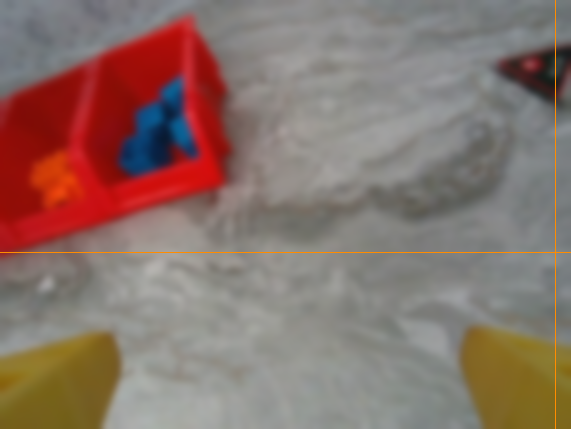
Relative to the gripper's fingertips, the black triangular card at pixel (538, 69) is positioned 202 mm to the right, 59 mm up and 231 mm forward.
